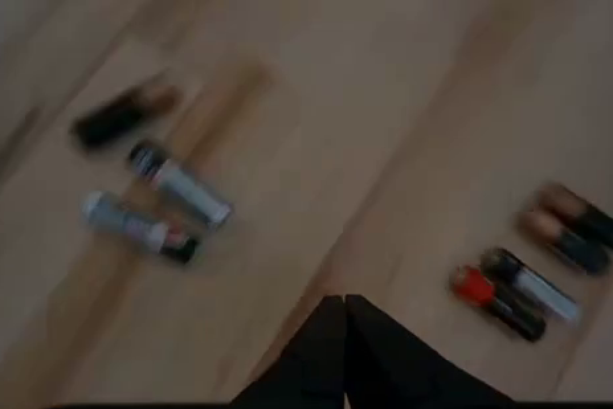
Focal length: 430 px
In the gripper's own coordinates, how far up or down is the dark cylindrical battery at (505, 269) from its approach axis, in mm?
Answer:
27 down
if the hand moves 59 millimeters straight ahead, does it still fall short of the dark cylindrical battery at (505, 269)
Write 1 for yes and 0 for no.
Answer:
1
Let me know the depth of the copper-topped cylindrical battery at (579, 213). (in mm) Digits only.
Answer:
212
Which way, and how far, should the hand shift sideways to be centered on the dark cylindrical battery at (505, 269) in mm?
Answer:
86 to the right
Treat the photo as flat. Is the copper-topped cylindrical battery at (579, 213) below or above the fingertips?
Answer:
above
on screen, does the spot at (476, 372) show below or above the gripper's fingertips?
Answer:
below
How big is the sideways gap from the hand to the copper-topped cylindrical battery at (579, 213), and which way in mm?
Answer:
127 to the right
